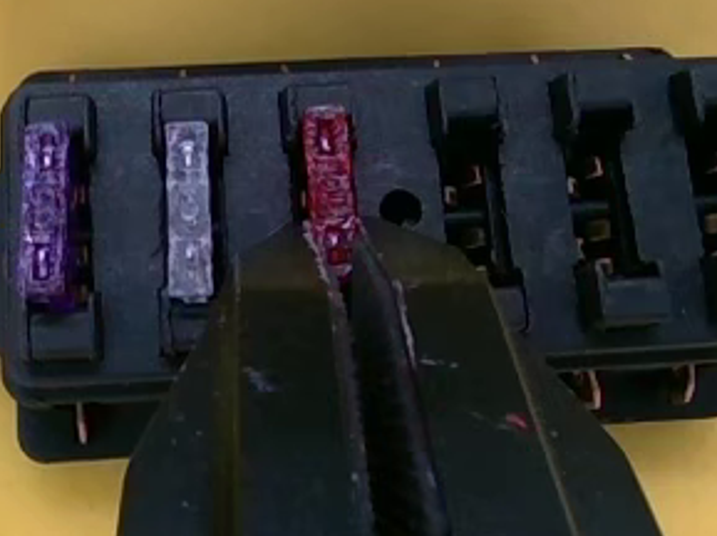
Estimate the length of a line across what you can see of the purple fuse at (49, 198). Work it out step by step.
Actual size ≈ 2.1 cm
Endpoints: (49, 122), (49, 308)
Size in the image = 308 - 122 = 186 px
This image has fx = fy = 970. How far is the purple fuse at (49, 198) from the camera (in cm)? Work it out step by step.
Depth = focal length * actual size / size in the image = 970 * 2.1 / 186 = 11.0 cm
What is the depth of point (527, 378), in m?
0.070
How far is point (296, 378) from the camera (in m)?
0.068
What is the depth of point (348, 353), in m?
0.071
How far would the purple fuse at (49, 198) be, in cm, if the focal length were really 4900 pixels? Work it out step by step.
Depth = focal length * actual size / size in the image = 4900 * 2.1 / 186 = 55.3 cm
